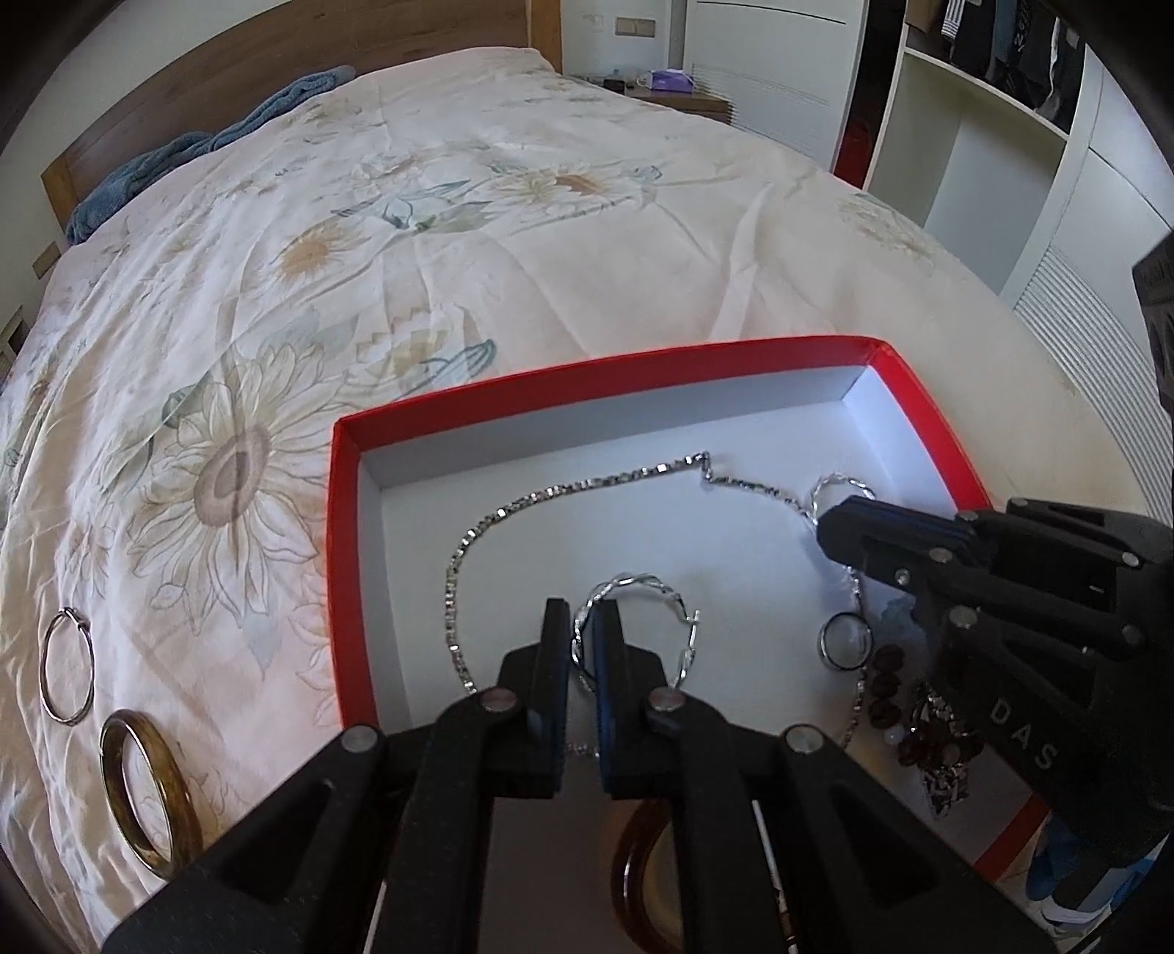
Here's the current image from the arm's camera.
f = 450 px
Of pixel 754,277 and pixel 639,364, pixel 754,277 is lower.
